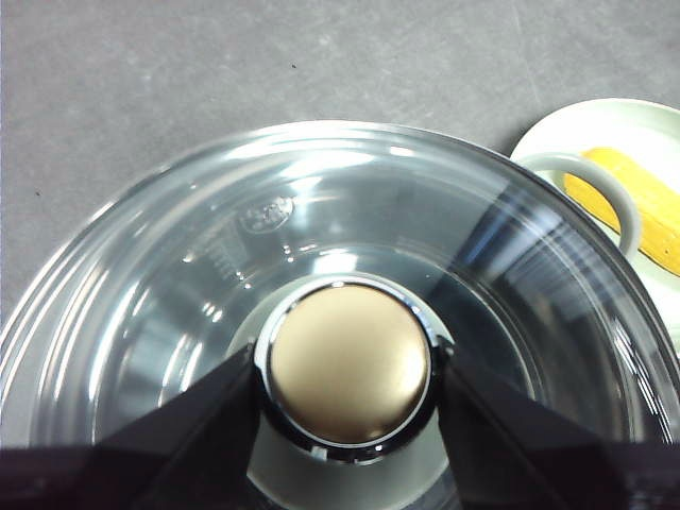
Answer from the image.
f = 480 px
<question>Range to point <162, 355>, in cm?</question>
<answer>17.4 centimeters.</answer>
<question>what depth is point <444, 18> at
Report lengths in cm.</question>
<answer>44.6 centimeters.</answer>
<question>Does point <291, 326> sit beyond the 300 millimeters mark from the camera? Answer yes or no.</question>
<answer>No.</answer>
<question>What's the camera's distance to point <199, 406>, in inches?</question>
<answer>3.6 inches.</answer>
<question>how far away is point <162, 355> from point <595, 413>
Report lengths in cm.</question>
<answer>15.3 centimeters.</answer>
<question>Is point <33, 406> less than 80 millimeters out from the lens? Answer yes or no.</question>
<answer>No.</answer>
